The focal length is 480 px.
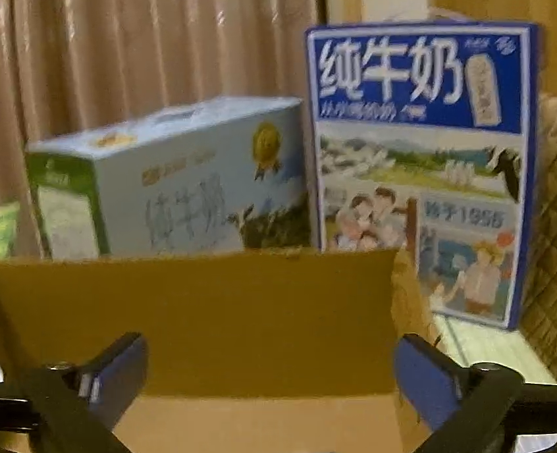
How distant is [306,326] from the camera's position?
1.122ft

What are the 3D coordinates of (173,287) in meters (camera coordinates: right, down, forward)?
(-0.073, 0.042, 0.335)

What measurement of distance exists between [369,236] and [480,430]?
1.396 ft

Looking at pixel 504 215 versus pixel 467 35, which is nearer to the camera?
pixel 467 35

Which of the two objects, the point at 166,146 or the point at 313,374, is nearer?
the point at 313,374

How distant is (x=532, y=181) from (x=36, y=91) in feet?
4.08

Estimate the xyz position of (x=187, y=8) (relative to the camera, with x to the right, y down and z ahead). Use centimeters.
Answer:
(-24.3, -58.6, 122.1)

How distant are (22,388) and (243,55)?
126.3 centimetres

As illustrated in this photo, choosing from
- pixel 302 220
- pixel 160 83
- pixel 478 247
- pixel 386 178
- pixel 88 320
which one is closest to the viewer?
pixel 88 320

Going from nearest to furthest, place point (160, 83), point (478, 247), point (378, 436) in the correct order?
point (378, 436) < point (478, 247) < point (160, 83)

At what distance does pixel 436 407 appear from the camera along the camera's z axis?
0.329 feet

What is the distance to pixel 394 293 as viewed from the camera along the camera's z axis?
308 millimetres

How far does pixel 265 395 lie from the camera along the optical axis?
37.1cm

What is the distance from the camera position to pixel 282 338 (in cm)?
34.7

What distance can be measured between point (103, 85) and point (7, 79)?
0.30 meters

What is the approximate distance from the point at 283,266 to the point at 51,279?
0.17m

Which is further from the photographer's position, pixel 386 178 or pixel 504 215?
pixel 386 178

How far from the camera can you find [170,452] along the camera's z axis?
1.058 feet

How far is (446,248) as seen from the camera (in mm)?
440

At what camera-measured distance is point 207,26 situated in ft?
3.99

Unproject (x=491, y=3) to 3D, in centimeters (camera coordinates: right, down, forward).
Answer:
(24.1, -25.0, 47.7)

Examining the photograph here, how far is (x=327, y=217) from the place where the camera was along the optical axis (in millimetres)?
515

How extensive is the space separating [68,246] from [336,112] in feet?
0.91
